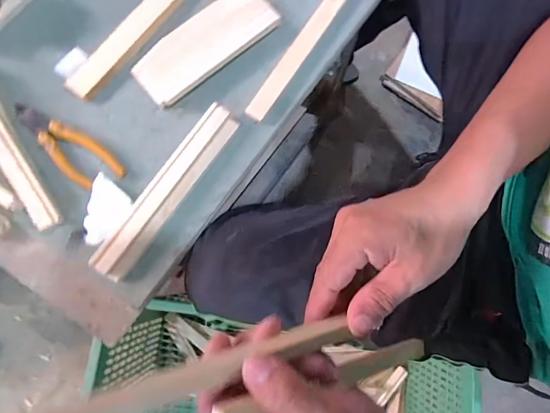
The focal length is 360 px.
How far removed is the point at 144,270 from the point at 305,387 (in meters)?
0.271

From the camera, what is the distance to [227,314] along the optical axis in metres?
0.421

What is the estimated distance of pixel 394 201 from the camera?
259 mm

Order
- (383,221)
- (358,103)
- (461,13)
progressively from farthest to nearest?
1. (358,103)
2. (461,13)
3. (383,221)

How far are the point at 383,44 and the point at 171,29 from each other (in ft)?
2.301

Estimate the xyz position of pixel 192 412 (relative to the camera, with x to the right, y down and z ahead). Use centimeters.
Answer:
(-18.6, 46.9, 84.2)

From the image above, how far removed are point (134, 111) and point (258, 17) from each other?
199 mm

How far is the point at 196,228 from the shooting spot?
1.432 ft

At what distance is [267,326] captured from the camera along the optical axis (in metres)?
0.239

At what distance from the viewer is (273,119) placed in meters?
0.465

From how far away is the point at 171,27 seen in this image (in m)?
0.486

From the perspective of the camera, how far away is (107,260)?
1.353 ft

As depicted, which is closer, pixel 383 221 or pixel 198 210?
pixel 383 221

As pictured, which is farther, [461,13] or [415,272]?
[461,13]

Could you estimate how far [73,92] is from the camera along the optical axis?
46.4 cm

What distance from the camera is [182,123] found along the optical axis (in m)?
0.459

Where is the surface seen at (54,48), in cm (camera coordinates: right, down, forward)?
(-28.1, -20.1, 48.4)

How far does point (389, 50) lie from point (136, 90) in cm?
77.6

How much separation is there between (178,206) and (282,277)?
0.497ft

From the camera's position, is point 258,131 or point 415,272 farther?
point 258,131

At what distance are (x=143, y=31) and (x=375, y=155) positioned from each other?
2.109 ft

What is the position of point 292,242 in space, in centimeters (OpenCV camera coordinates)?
(2.0, 4.0, 40.0)

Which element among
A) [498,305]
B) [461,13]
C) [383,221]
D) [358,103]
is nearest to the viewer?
[383,221]
